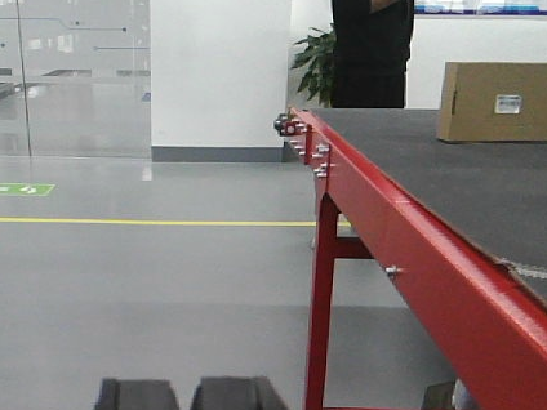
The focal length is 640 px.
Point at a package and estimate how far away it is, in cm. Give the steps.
Position in the image: (494, 102)
Opposite edges: (505, 63), (505, 141)
Apparent span = 141 - 63 = 78 px
Real span: about 15.0 cm
Depth = focal length * real span / apparent span = 640 * 15.0 / 78 = 123.1 cm
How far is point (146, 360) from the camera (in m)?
1.951
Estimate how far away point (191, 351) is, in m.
2.002
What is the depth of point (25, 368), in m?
1.908
